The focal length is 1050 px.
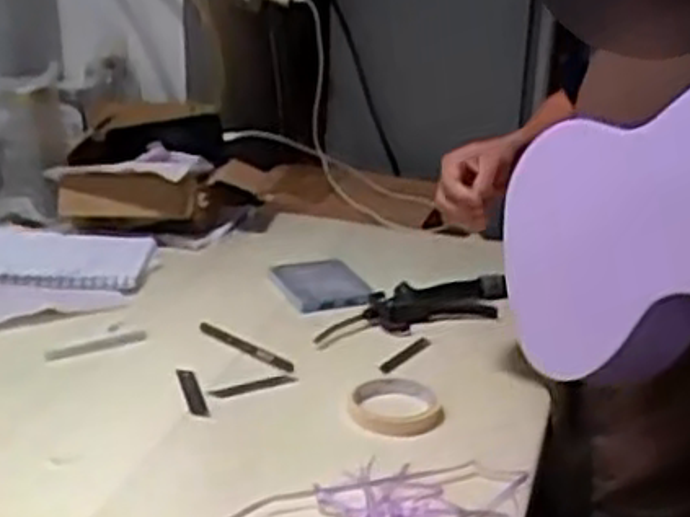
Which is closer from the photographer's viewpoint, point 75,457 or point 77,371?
point 75,457

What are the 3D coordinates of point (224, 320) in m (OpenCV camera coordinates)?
(-0.129, 0.067, 1.140)

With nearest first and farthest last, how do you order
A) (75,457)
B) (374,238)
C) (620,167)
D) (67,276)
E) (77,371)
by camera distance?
(620,167) → (75,457) → (77,371) → (67,276) → (374,238)

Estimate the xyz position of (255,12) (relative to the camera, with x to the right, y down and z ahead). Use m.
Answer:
(-0.111, -0.309, 1.350)

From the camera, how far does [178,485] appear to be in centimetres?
86.8

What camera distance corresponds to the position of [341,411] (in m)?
0.967

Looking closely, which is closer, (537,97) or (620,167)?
(620,167)

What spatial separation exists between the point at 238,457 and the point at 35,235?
1.802 feet

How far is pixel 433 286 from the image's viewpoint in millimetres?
1200

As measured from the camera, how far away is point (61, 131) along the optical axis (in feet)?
4.393

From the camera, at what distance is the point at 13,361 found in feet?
3.463

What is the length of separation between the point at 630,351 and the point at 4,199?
0.848 m

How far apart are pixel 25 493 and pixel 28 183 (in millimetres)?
551

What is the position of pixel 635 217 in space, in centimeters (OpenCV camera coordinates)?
(22.1, -3.1, 78.6)

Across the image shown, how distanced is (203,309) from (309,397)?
221 millimetres

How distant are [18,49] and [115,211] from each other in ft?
0.701

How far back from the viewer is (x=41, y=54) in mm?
1285

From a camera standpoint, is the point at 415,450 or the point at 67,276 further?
the point at 67,276

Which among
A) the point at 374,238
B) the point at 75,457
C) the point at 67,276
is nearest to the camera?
the point at 75,457

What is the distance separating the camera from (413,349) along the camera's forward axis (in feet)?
3.570

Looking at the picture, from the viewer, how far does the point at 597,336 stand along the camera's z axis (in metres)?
0.844

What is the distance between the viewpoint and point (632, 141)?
75.1 cm

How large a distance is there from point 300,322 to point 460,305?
0.183m
